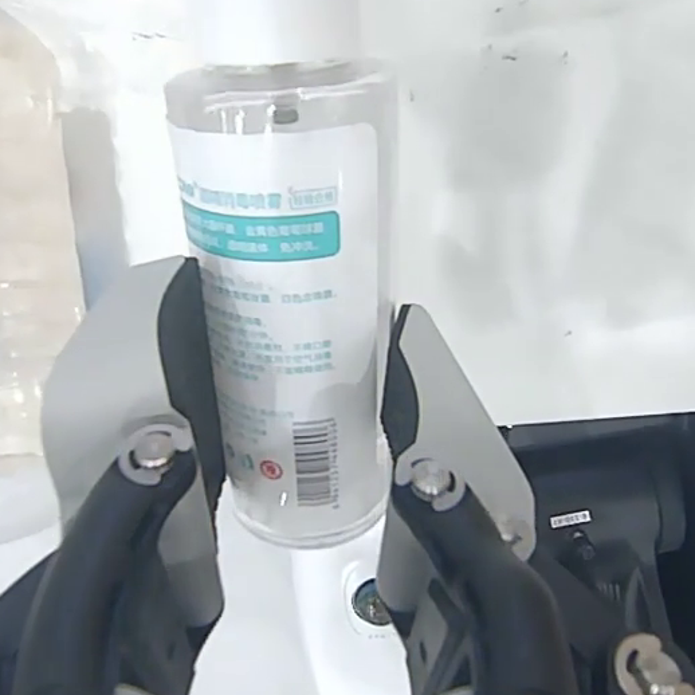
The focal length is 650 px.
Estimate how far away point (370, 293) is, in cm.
11.4
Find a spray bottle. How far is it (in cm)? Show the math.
Location: (283, 128)
Opposite edges: (172, 136), (396, 99)
Size in pixels = √((396 - 172)² + (136 - 99)²) = 227 px
True size ≈ 3.6 cm
Depth = focal length × true size / size in pixels = 650 × 3.6 / 227 = 10.3 cm
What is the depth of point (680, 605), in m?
0.691
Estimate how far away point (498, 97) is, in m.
0.189
